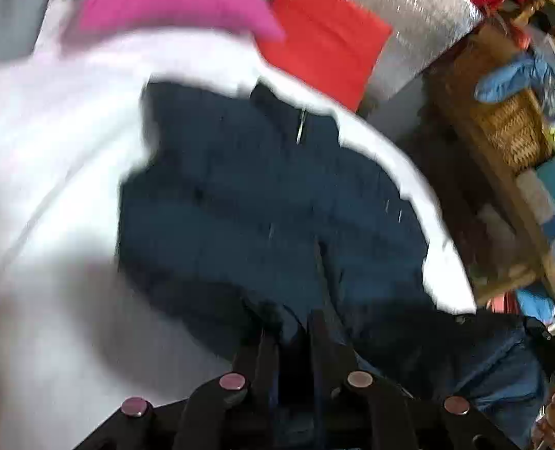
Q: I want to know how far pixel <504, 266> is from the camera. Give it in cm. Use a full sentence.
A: The depth of pixel <504, 266> is 82.1 cm.
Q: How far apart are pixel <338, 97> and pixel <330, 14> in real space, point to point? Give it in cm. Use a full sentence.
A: Measured in 3D, the distance from pixel <338, 97> to pixel <330, 14> is 25.7 cm.
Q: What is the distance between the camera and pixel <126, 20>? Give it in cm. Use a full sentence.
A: Measured from the camera, pixel <126, 20> is 29.9 cm away.
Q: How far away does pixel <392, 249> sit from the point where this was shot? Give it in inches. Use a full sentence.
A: The z-distance from the camera to pixel <392, 249> is 18.3 in.
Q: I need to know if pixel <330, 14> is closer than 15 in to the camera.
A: no
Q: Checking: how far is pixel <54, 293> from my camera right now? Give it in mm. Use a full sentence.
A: The z-distance from the camera to pixel <54, 293> is 202 mm.
